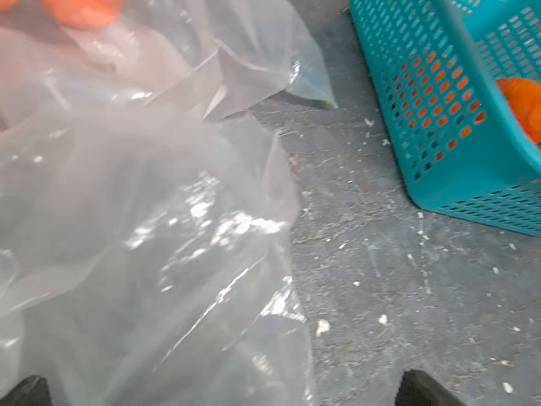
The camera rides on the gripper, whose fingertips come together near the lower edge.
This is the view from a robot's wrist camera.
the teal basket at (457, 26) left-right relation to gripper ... right
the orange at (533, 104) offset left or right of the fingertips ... 303 millimeters to the right
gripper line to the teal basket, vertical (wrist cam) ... 71 millimeters up
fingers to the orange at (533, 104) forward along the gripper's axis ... 292 millimeters
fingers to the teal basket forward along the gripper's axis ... 232 millimeters
